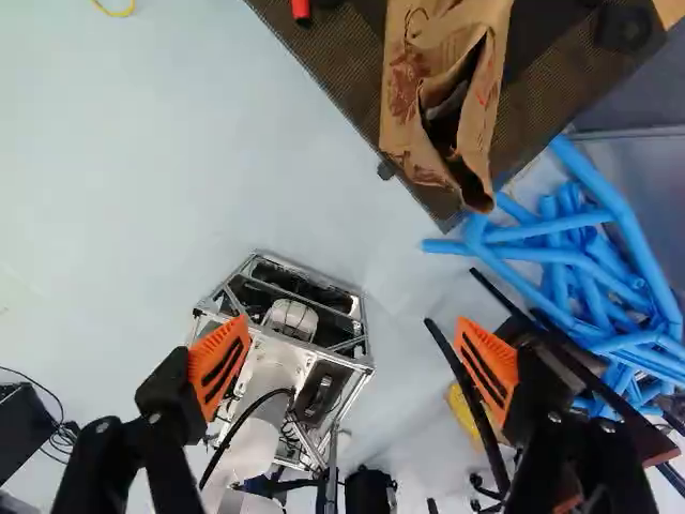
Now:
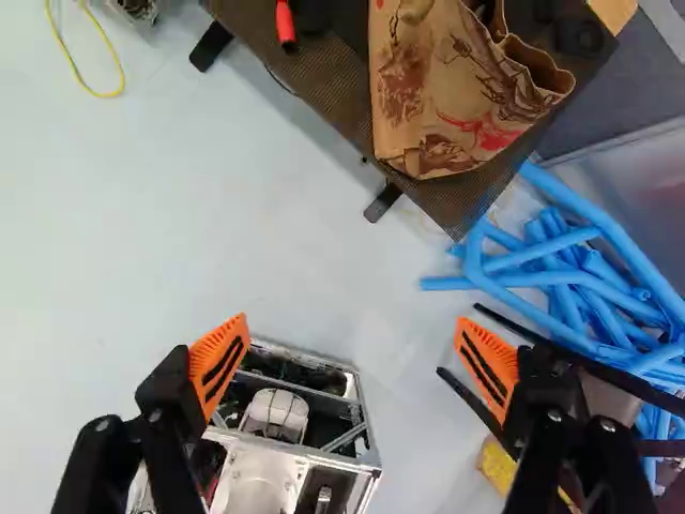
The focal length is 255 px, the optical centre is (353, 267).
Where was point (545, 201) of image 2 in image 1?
[569, 176]
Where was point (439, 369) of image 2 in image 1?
[427, 320]
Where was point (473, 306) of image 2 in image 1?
[469, 270]
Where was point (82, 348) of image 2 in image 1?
[120, 267]
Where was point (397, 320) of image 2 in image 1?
[396, 274]
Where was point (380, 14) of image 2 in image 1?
[399, 2]
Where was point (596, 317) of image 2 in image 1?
[583, 296]
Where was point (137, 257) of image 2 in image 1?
[160, 191]
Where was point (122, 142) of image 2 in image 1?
[137, 70]
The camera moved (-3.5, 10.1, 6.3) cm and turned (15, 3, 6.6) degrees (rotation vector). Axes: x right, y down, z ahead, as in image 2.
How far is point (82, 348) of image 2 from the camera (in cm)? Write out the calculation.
In image 1: (120, 267)
Lens distortion: too large to triangulate
Depth: about 105.5 cm
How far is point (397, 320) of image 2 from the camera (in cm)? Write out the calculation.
In image 1: (396, 274)
Lens distortion: small
With the camera's turn undone = (396, 274) rotated by (-15, -3, -6.6) degrees = (388, 338)
Parallax in y = 338 - 320 = 18 px
Pixels from centre = 338 - 267 = 71 px
Depth = (focal length * move down - pixels from centre * move ahead) / parallax = (255 * 10.1 - 71 * 6.3) / 18 = (2575.5 - 447.3) / 18 = 2128.2 / 18 = 118.2 cm
